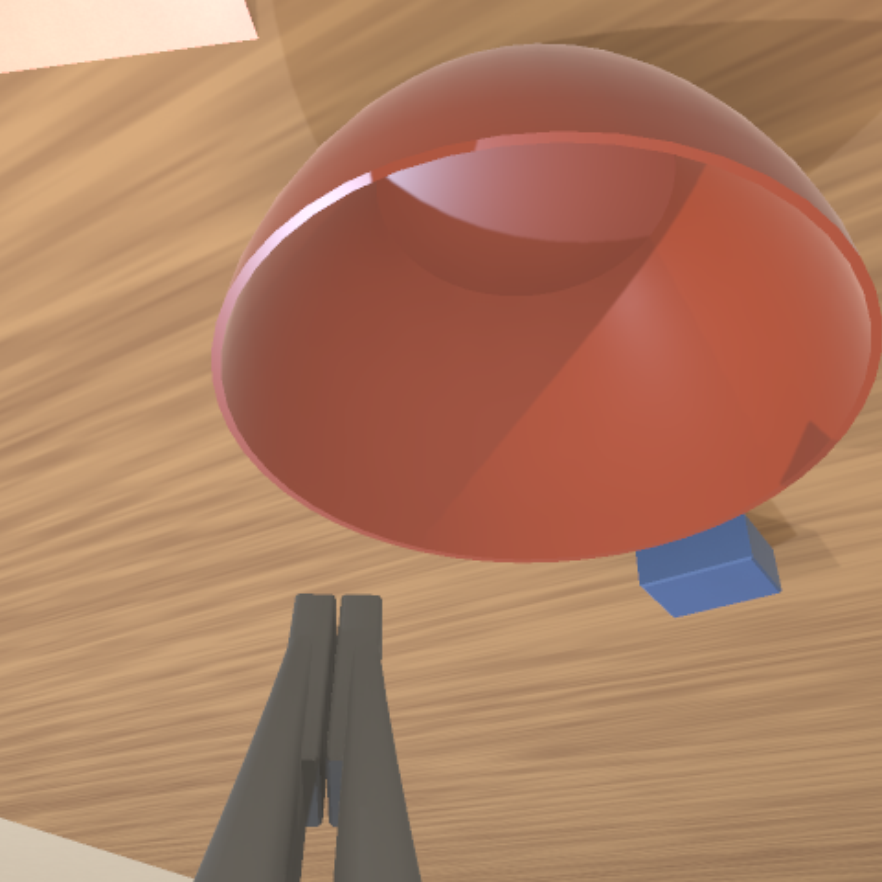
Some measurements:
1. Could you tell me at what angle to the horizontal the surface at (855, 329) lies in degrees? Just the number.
83
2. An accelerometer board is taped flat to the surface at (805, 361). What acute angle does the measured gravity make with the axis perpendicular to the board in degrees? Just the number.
76
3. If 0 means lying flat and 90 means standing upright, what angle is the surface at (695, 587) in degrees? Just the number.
0
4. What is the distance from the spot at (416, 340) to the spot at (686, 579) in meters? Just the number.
0.163
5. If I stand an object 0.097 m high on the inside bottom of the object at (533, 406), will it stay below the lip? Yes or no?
No.
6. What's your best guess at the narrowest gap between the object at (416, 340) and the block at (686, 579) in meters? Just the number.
0.118
